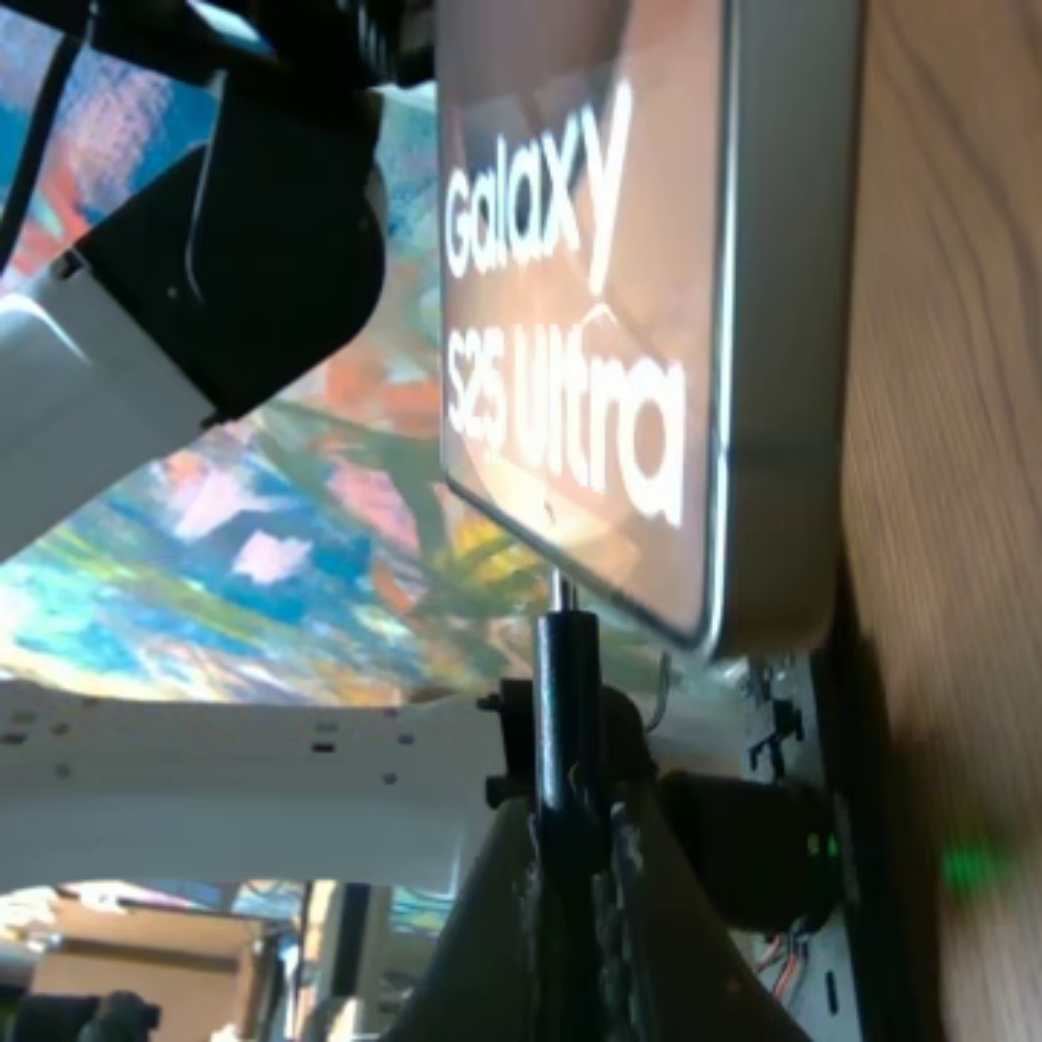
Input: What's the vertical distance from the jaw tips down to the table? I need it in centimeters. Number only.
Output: 23.3
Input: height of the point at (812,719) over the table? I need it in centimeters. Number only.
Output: 3.1
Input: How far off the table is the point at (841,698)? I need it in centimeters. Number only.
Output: 1.6
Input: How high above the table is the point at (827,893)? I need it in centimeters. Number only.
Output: 3.1
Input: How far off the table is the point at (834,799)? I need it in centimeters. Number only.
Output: 2.7
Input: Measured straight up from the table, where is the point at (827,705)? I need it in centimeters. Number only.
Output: 2.4
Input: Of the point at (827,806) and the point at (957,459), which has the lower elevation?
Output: point at (957,459)
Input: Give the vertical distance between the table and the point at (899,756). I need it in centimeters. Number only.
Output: 0.0
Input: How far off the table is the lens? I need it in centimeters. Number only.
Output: 26.4
